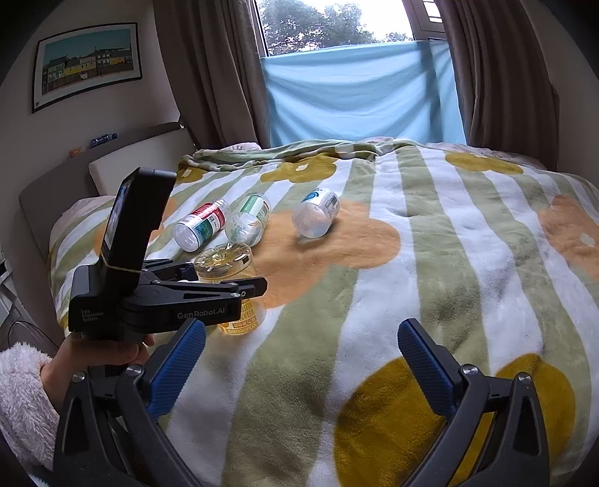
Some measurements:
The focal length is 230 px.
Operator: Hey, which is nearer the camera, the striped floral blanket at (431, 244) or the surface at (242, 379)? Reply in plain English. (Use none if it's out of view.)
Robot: That would be the surface at (242, 379).
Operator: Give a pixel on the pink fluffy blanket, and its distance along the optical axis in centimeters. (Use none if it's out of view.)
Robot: none
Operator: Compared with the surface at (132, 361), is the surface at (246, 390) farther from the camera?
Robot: yep
